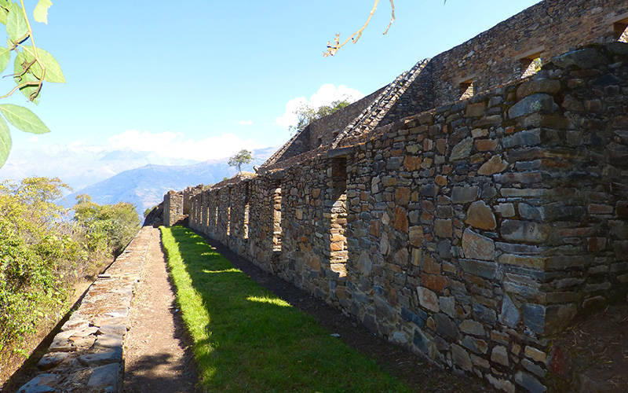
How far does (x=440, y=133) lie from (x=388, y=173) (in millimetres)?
1130

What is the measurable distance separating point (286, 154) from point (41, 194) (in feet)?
45.5

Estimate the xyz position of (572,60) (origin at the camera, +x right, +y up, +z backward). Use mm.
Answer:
(2395, 1254, -3055)

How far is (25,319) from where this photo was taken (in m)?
5.99

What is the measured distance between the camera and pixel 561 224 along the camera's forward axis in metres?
2.97

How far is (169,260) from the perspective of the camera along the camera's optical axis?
11891mm

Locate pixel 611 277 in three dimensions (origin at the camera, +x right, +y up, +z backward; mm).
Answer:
(2884, -786, -3193)

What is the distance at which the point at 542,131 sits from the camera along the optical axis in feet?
9.64

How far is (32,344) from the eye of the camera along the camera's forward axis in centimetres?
673

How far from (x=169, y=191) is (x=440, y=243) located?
1215 inches

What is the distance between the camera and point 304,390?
12.3ft

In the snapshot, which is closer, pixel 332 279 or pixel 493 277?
pixel 493 277

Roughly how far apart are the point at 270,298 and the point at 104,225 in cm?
1755

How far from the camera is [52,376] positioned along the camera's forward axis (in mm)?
3129

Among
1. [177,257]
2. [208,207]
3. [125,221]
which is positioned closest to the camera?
[177,257]

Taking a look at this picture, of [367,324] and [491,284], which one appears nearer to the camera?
[491,284]

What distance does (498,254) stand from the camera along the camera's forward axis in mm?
3240

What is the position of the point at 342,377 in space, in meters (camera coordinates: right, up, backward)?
(0.34, -2.17, -3.95)

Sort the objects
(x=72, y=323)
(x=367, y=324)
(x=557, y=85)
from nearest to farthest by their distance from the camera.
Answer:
(x=557, y=85) < (x=72, y=323) < (x=367, y=324)

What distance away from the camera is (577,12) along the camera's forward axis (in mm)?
8484

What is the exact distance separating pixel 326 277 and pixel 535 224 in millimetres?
4428

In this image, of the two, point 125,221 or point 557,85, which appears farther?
point 125,221

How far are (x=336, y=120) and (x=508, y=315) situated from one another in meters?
18.6
